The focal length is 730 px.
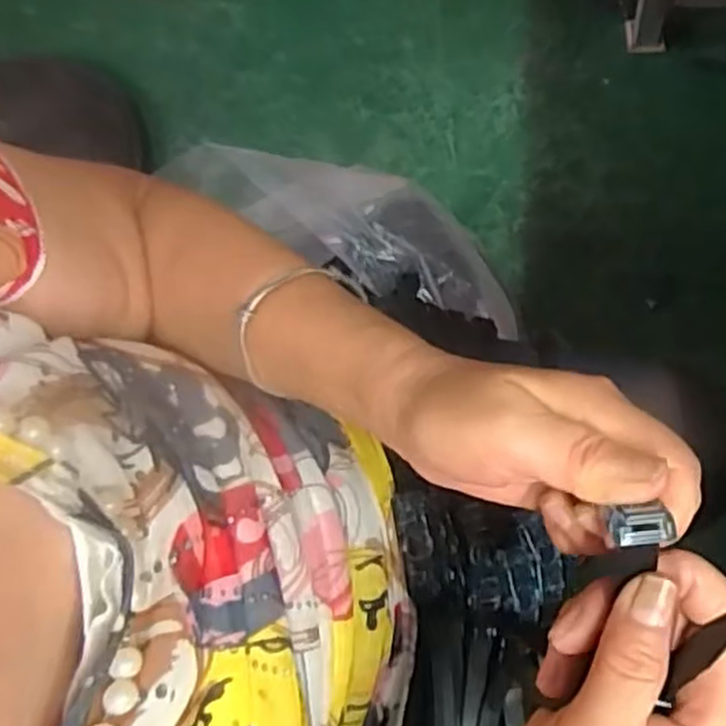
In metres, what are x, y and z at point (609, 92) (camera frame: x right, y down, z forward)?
(0.420, -0.457, 1.133)

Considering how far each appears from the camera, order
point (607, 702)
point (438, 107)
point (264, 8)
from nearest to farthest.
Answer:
point (607, 702)
point (438, 107)
point (264, 8)

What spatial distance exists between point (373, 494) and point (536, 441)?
21.4 cm

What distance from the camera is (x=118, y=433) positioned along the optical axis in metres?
0.298

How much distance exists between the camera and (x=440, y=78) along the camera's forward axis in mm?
1201

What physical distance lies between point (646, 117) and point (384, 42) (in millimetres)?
476

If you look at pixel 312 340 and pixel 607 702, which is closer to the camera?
pixel 607 702

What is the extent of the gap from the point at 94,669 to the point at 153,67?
135.7 centimetres

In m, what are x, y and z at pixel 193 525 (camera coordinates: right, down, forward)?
(-0.057, 0.058, 0.298)

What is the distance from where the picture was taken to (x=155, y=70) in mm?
1406

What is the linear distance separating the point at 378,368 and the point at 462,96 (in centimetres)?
101.4

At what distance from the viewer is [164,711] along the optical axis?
263mm

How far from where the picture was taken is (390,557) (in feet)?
1.409

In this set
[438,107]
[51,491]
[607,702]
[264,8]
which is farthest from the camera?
[264,8]

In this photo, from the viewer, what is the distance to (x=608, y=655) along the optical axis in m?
0.221

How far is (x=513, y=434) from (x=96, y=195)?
21.9 cm

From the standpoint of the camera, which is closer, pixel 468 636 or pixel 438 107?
pixel 468 636

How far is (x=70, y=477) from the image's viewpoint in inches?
10.15

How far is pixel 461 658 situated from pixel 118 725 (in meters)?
0.249

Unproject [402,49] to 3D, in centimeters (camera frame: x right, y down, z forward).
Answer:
(7.9, -55.1, 124.1)

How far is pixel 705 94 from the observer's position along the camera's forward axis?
1.075 metres

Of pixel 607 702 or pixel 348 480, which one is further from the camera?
pixel 348 480

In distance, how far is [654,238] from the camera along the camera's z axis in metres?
1.099
